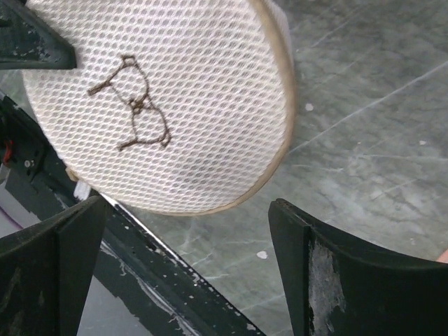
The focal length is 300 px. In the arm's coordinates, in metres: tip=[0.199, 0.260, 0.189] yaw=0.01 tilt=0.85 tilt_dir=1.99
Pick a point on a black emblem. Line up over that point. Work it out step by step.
Black emblem: pixel (130, 105)
Going straight down, the gripper lands at: (215, 191)
Gap right in the picture ≈ -0.041 m
Gap up in the picture ≈ 0.050 m
Picture right, in the arm's axes = (cos(yaw), sin(yaw)) = (cos(0.01), sin(0.01)) = (1.000, 0.010)
Picture up, in the arm's axes = (-sin(yaw), cos(yaw)) = (-0.010, 1.000)
Move = gap right × picture right + gap up × picture up = -0.041 × (1.000, 0.010) + 0.050 × (-0.010, 1.000) = (-0.042, 0.050) m
New position = tip + move = (0.199, 0.260) + (-0.042, 0.050) = (0.157, 0.310) m
Distance to move = √((-0.042)² + 0.050²) = 0.065 m
Lined up already (within 0.02 m)? 0.065 ≥ 0.02, so no
